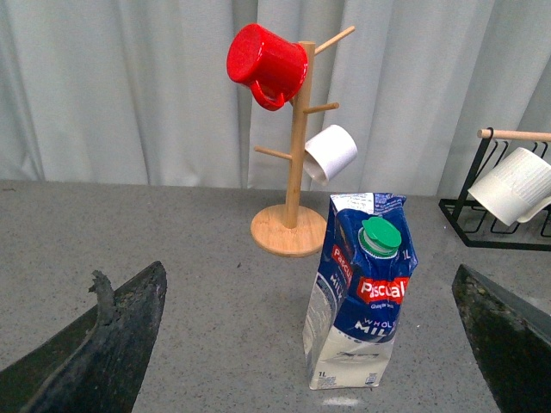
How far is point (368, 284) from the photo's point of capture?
258mm

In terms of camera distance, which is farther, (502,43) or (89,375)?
(502,43)

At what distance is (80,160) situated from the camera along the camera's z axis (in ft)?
2.159

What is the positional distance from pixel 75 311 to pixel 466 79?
697 millimetres

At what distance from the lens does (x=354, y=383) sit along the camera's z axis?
35.4 centimetres

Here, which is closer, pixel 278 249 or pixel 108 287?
pixel 108 287

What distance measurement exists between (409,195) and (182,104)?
482 millimetres

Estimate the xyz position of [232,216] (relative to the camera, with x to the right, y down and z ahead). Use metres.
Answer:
(-0.074, 0.008, 0.611)

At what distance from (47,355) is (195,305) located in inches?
15.55

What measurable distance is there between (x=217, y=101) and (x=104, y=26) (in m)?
0.204

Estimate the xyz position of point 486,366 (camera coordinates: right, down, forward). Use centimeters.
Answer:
(5.3, 3.9, 8.6)

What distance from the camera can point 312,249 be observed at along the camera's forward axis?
0.532 m

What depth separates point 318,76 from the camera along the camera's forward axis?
0.579 meters

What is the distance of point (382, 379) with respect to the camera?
37.1cm

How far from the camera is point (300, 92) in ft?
1.451

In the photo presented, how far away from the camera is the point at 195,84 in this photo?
581mm

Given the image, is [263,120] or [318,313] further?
[263,120]
